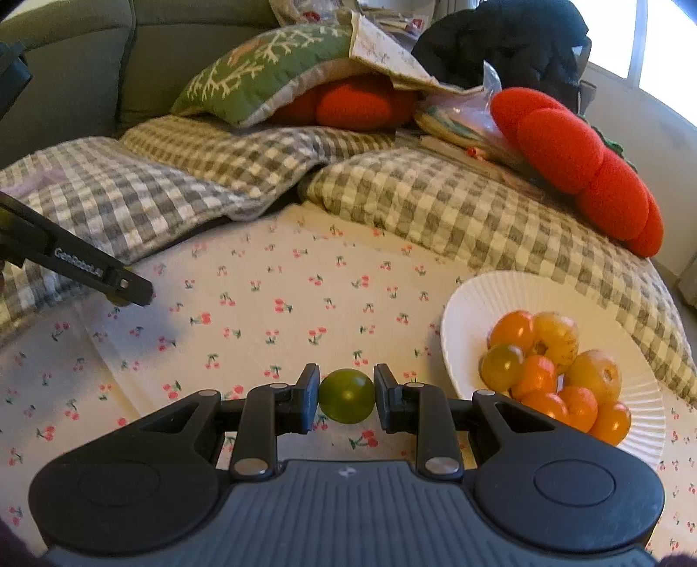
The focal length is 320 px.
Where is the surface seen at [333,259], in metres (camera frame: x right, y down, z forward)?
(-0.012, -0.037, 0.315)

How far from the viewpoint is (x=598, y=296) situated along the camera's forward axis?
26.7cm

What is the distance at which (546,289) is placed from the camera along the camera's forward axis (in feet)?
0.85

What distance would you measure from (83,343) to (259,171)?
0.894 feet

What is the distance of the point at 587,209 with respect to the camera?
339mm

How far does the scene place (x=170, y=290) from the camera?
25.7 centimetres

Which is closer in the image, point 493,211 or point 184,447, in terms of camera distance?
point 184,447

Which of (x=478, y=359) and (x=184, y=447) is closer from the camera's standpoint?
(x=184, y=447)

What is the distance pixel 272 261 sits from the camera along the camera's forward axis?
1.004ft

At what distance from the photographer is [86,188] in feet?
0.84

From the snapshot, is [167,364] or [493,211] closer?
[167,364]

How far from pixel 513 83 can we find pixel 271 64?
83.5cm

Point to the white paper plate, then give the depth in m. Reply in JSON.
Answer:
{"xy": [475, 297], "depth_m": 0.237}

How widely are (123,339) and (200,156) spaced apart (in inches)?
12.33

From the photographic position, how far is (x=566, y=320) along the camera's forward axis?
0.20 meters

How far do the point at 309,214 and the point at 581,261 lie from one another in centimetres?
32.3

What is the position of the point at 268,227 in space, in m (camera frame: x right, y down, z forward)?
(-0.086, -0.077, 0.351)

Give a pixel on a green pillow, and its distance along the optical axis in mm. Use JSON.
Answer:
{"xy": [270, 74], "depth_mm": 385}

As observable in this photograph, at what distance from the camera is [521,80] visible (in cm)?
75.3
